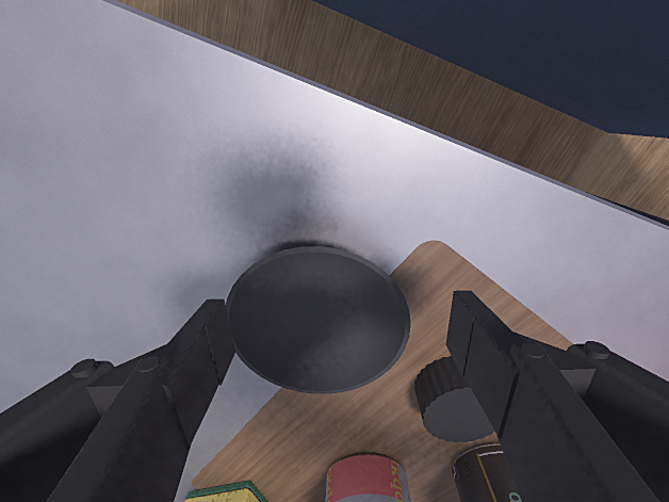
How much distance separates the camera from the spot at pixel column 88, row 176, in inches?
It's roughly 6.3 inches from the lens.
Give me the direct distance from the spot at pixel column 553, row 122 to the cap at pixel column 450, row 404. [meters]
1.126 meters or so.
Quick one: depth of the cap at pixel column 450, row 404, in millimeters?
The depth is 192 millimeters.
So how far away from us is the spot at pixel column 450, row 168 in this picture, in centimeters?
About 15.4 centimeters.
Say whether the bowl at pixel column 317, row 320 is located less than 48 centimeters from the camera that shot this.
yes
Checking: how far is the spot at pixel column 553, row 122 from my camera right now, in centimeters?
Roughly 95.9 centimeters from the viewpoint.
